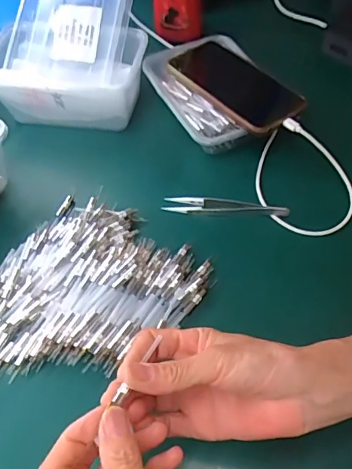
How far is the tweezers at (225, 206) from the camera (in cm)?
46.4
